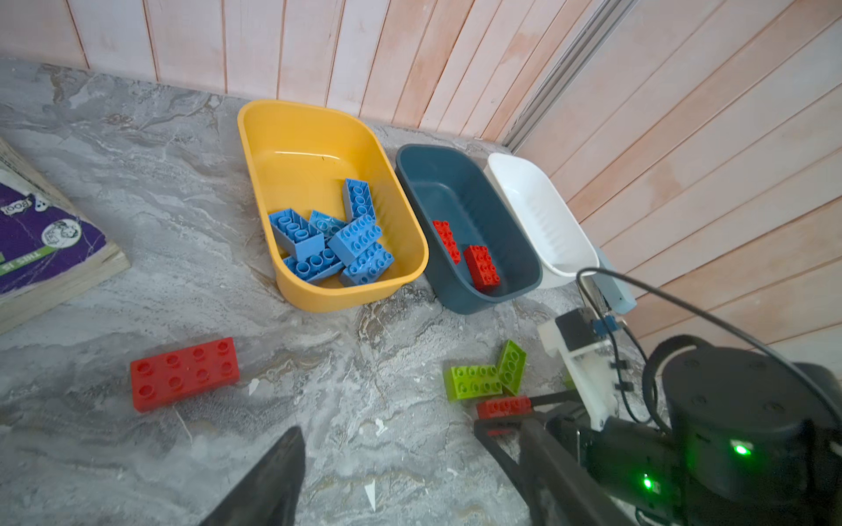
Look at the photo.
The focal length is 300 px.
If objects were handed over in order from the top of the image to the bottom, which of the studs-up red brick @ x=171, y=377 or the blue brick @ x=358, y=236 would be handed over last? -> the studs-up red brick
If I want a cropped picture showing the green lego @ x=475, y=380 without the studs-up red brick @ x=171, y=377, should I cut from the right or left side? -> left
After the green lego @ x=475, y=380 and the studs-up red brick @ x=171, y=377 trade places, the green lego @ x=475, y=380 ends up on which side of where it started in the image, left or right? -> left
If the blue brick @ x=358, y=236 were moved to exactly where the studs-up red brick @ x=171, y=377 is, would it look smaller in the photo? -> no
